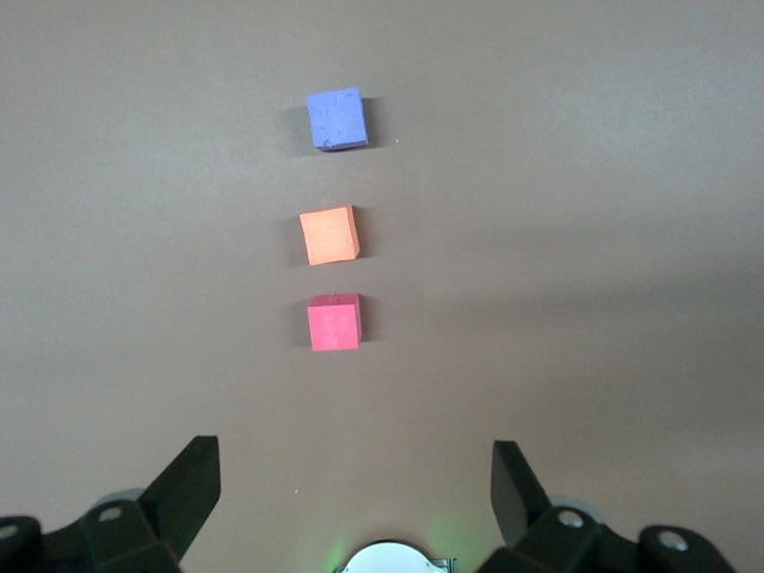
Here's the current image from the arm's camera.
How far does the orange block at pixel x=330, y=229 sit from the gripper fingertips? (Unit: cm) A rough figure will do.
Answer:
The orange block at pixel x=330, y=229 is 42 cm away.
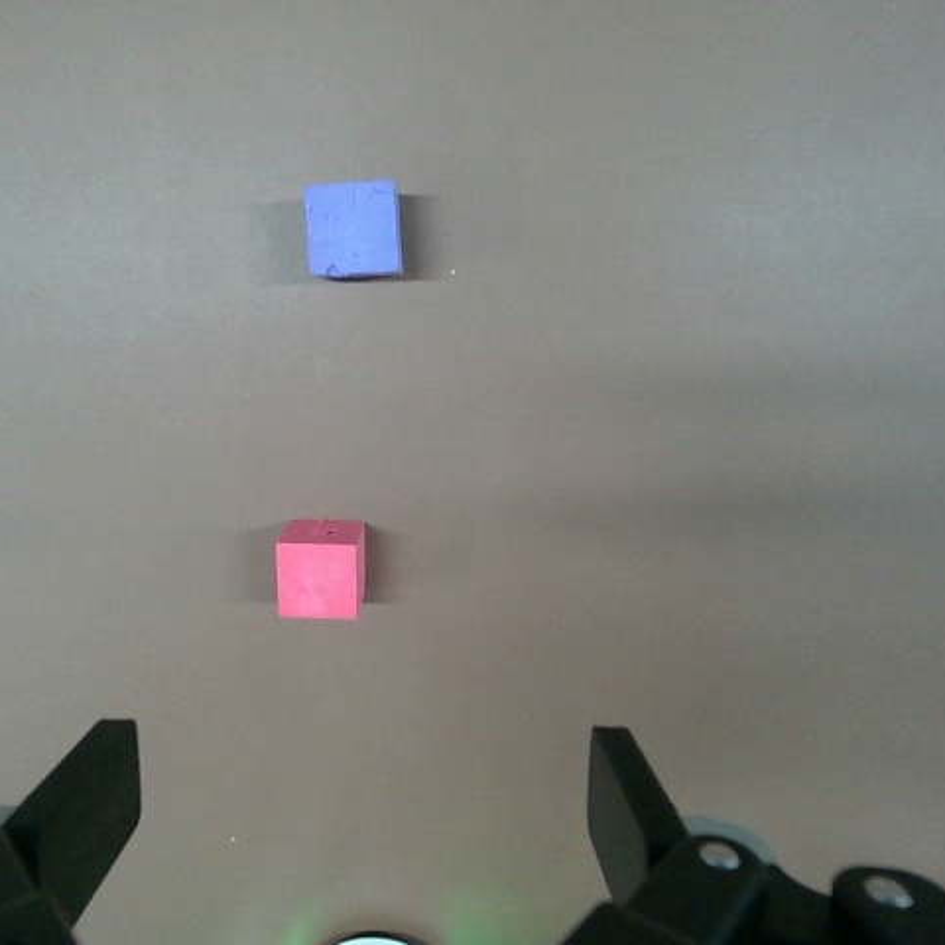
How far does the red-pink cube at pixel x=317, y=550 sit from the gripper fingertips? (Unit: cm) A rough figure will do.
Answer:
The red-pink cube at pixel x=317, y=550 is 40 cm away.
